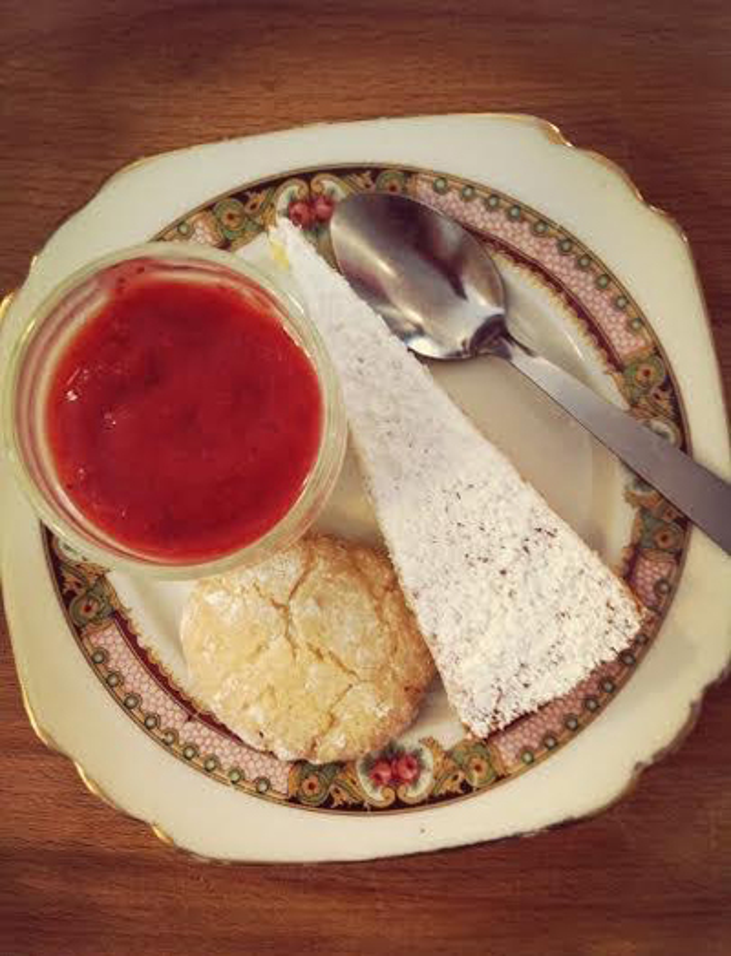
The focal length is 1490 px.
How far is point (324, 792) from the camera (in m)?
0.352
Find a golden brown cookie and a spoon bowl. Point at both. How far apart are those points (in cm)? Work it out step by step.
Golden brown cookie: pixel (307, 651), depth ≈ 34.8 cm
Spoon bowl: pixel (421, 275), depth ≈ 35.8 cm
Offset across the image ≈ 9.3 cm
Depth offset = 35.8 − 34.8 = 1.0 cm
Distance = √(offset across the image² + depth offset²) = √(9.3² + 1.0²) = 9.4 cm
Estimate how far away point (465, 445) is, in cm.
34.8
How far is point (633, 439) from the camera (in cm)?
34.7
